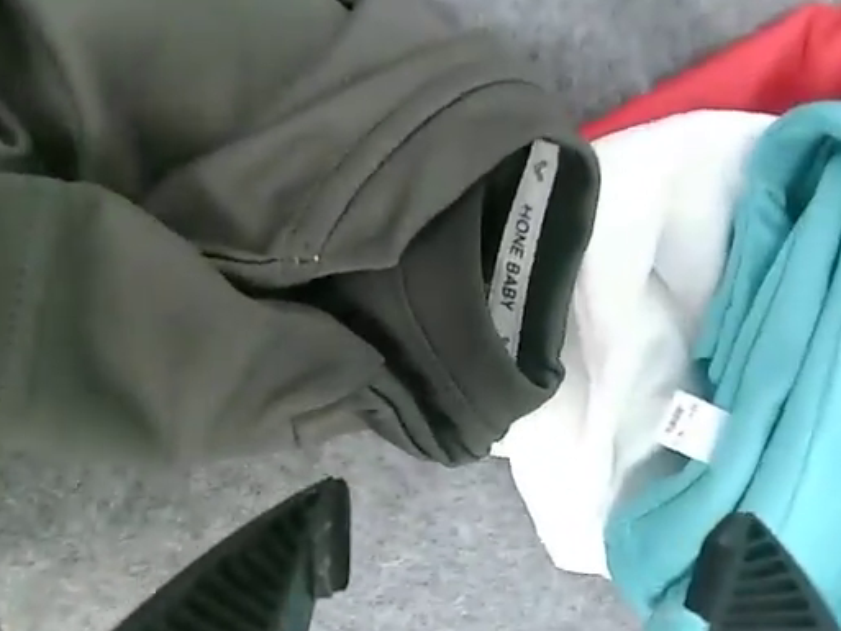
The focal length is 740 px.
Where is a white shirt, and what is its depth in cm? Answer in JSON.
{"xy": [631, 317], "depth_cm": 18.8}
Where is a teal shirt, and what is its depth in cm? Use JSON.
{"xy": [809, 351], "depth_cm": 16.1}
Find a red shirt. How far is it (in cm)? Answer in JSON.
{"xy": [753, 64], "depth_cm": 20.0}
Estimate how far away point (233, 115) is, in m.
0.18
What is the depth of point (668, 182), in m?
0.18
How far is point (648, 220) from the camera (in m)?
0.18
